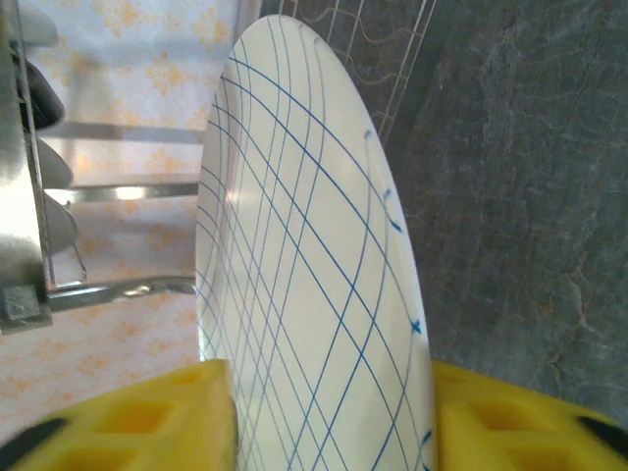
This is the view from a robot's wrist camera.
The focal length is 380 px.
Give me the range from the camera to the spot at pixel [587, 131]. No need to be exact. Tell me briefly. 28 centimeters, roughly.
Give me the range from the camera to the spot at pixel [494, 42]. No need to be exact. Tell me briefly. 33 centimeters, roughly.
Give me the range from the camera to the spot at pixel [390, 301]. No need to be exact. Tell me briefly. 8 centimeters, roughly.
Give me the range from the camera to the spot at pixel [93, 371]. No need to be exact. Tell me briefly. 77 centimeters, roughly.
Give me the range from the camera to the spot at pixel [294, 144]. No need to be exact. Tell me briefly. 12 centimeters, roughly.
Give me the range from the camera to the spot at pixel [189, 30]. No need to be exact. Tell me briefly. 55 centimeters, roughly.
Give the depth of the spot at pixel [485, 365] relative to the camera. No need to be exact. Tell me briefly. Looks like 37 centimeters.
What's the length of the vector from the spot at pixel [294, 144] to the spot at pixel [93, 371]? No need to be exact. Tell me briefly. About 85 centimeters apart.
